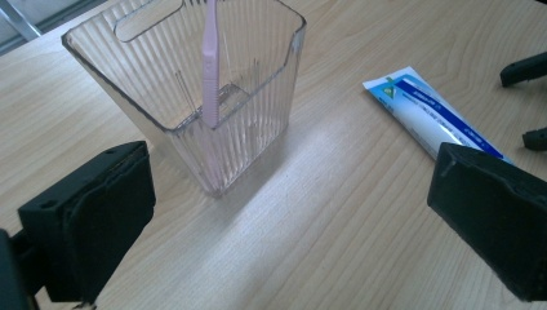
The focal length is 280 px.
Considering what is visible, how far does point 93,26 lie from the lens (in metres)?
0.160

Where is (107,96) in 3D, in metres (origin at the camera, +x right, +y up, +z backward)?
(-0.167, 0.059, -0.280)

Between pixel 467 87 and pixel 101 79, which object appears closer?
pixel 101 79

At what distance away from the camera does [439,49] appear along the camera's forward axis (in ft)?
1.006

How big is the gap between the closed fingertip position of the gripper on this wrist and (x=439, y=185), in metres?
0.050

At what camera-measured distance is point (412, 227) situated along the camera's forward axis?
21.5 cm

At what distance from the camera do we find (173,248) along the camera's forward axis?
0.210 metres

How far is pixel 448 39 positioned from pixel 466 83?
0.065 m

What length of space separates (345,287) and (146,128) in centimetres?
17.1

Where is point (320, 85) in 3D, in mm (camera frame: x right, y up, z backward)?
(47, 70, -283)

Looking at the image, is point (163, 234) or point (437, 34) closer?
point (163, 234)

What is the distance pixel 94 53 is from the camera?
167 mm

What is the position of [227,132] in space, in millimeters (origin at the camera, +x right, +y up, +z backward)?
(-28, 14, -172)

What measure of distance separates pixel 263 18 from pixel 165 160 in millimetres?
142

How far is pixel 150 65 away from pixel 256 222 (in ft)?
0.467

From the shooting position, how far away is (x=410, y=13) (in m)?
0.336

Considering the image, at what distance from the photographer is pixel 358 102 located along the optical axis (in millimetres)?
273

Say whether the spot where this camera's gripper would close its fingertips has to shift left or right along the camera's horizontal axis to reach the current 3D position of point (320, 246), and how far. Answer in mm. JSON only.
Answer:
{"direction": "right", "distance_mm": 25}

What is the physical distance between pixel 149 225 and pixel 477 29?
15.92 inches

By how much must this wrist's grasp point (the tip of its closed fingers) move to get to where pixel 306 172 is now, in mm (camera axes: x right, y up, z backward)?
(18, -13, -127)

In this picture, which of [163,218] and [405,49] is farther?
[405,49]

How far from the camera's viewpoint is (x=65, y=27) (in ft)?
1.083

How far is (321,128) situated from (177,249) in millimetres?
159

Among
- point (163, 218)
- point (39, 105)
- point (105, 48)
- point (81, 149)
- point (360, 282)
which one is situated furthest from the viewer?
point (39, 105)

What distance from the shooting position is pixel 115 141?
0.836 feet

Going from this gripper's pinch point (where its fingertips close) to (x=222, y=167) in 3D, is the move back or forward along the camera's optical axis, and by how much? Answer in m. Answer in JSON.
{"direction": "forward", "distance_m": 0.091}

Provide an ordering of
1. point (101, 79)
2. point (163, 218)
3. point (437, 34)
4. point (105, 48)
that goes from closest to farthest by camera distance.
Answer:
point (101, 79), point (105, 48), point (163, 218), point (437, 34)
